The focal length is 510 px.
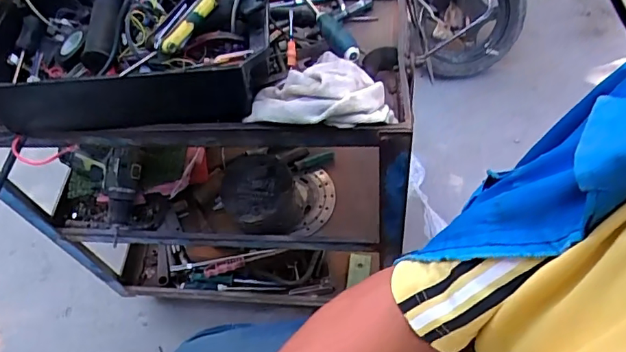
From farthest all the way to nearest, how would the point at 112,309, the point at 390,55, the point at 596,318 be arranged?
the point at 112,309 → the point at 390,55 → the point at 596,318

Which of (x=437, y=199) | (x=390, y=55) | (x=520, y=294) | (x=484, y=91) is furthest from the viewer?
(x=484, y=91)

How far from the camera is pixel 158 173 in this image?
2.952 ft

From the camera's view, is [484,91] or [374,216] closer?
[374,216]

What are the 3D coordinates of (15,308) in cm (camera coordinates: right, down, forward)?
(-69.0, 30.7, 116.7)

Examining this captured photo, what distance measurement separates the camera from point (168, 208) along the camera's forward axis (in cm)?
91.1

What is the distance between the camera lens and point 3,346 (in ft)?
3.735

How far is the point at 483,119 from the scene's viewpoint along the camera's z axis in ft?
4.929

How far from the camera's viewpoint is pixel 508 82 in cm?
153.3

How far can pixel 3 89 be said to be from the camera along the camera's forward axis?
0.553 m

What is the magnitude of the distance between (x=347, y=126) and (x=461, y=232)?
25.9cm

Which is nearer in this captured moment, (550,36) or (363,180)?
(363,180)

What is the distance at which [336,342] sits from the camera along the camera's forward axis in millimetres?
350

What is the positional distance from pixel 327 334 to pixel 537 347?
0.441 ft

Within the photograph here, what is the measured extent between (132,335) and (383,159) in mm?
835

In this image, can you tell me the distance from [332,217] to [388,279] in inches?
19.98

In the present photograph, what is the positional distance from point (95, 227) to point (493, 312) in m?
0.752

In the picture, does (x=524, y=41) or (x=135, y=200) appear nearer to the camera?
(x=135, y=200)

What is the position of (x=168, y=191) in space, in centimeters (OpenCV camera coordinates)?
(-25.6, 2.7, 89.1)

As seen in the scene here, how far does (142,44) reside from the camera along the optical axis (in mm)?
602

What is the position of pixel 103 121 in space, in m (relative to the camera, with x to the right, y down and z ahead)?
(-0.251, -0.065, 0.601)

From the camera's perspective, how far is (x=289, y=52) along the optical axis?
68.4cm

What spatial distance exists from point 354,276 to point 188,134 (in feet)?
2.108
